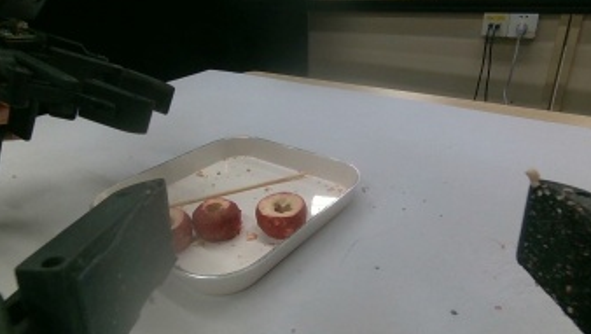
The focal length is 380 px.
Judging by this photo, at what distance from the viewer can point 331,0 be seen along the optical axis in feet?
5.32

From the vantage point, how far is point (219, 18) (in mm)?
1368

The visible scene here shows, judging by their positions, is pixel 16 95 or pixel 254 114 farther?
pixel 254 114

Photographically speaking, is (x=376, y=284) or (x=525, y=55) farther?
(x=525, y=55)

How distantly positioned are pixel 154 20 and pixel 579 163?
1251mm

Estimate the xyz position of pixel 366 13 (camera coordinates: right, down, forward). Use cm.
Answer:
(29.4, -63.5, 155.7)

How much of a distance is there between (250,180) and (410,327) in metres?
0.17

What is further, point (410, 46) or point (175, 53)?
point (410, 46)

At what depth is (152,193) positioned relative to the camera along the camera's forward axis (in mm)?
78

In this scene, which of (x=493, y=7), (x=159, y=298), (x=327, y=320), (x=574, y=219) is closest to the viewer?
(x=574, y=219)

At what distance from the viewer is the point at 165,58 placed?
127.9cm

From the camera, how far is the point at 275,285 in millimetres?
205

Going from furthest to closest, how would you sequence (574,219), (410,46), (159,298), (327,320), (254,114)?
(410,46) → (254,114) → (159,298) → (327,320) → (574,219)

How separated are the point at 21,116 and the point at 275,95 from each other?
330 mm

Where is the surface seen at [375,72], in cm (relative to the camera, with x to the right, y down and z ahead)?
(34.7, -40.9, 163.8)

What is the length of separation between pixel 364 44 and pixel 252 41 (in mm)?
486

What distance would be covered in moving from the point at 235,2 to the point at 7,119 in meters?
1.27

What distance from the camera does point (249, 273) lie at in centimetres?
19.4

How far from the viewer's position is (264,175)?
313 millimetres

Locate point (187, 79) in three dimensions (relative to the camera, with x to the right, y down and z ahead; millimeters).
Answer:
(-182, -149, 654)

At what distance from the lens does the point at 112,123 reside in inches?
9.98

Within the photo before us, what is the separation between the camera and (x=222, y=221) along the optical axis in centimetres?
23.3

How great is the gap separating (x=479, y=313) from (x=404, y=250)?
5.5 cm
